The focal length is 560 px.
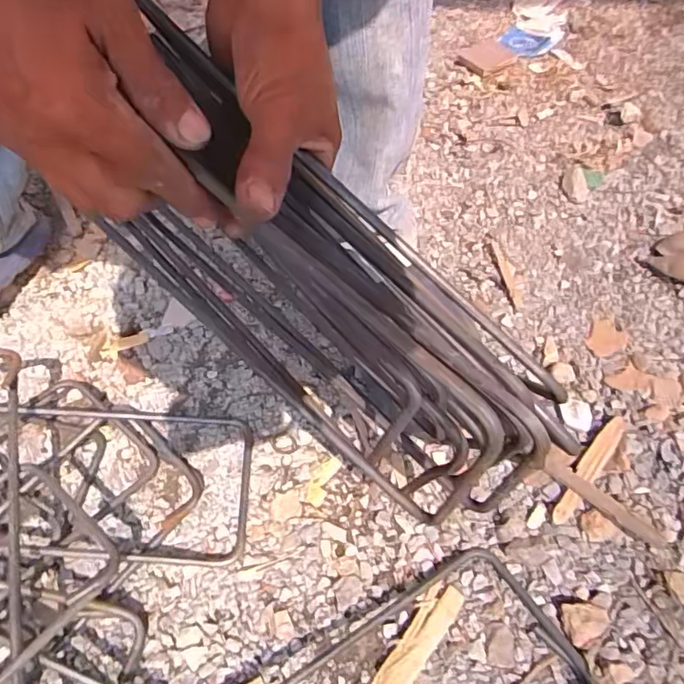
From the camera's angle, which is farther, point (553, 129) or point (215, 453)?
point (553, 129)

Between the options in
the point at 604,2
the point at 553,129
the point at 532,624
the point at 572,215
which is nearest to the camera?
the point at 532,624

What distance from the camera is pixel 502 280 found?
1.848ft

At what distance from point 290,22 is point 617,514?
15.50 inches

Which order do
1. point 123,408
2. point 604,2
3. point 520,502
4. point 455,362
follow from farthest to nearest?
point 604,2 > point 123,408 > point 520,502 > point 455,362

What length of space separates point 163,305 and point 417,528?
1.150ft

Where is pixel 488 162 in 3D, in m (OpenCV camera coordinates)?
(0.174, -0.212, 0.662)

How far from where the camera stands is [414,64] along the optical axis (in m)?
0.39

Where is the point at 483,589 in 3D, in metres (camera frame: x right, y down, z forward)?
(0.106, 0.185, 0.419)

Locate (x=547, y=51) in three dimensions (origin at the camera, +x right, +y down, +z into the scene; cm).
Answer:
(28.6, -40.4, 78.1)

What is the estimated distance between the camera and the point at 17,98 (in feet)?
0.72

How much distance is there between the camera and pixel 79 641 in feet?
1.40

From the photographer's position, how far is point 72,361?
56.9 cm

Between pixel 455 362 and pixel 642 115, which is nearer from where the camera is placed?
pixel 455 362

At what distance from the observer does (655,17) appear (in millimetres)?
797

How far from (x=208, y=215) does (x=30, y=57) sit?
98 mm

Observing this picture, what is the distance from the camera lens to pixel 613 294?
0.56m

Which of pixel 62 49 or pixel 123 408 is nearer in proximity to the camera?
pixel 62 49

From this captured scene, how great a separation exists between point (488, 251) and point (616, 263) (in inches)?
5.11

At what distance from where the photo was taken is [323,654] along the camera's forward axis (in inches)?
16.09

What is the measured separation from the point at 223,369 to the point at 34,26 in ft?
1.20

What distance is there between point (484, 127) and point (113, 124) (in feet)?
1.84

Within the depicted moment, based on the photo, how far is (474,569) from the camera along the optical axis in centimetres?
42.7
